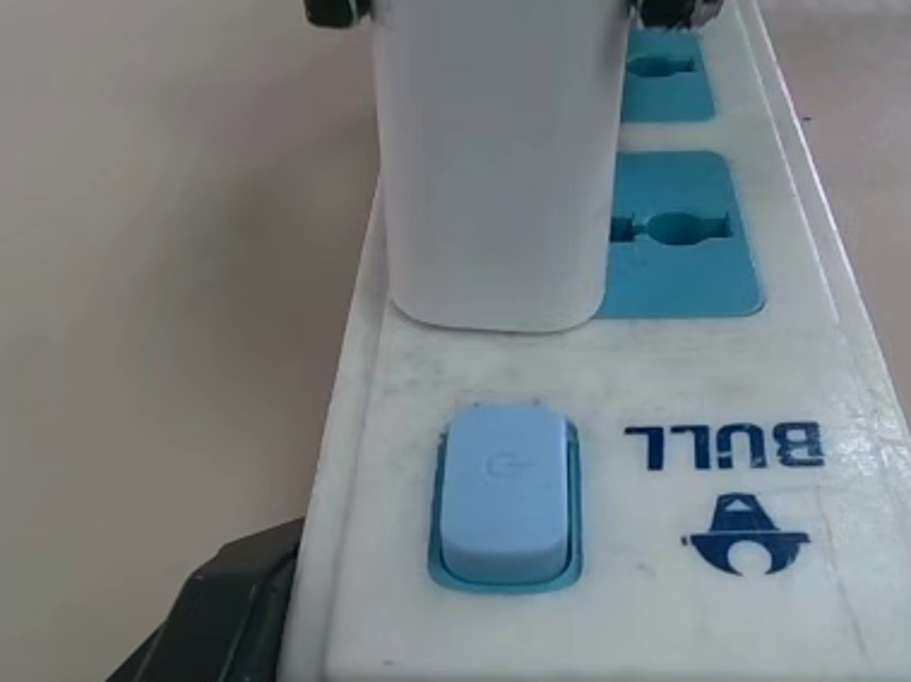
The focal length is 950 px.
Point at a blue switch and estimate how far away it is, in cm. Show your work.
Location: (503, 500)
Edges: (438, 495), (570, 495)
Size in pixels = 570 − 438 = 132 px
Physical size ≈ 1.1 cm
Distance = focal length × physical size ÷ size in pixels = 950 × 1.1 ÷ 132 = 7.9 cm
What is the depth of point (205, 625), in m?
0.07
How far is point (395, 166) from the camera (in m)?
0.09
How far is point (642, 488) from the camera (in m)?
0.09
